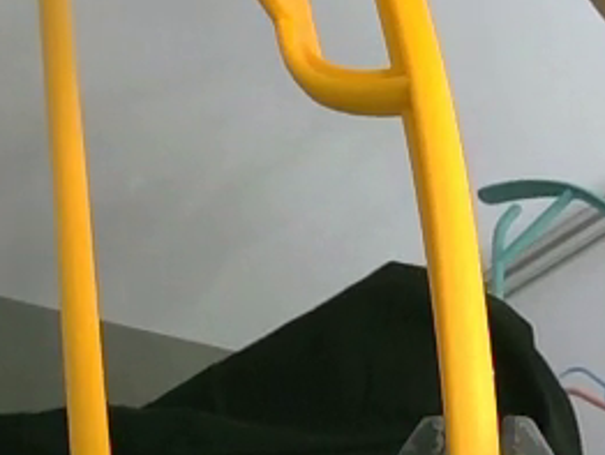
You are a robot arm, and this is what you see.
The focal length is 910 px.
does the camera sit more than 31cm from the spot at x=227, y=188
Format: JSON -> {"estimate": true}
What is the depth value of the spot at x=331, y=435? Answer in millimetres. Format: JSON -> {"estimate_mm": 370}
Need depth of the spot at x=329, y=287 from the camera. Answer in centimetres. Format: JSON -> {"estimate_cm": 91.6}
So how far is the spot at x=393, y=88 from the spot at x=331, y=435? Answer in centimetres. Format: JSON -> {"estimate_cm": 25.6}
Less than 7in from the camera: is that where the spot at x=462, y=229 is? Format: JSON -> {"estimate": true}
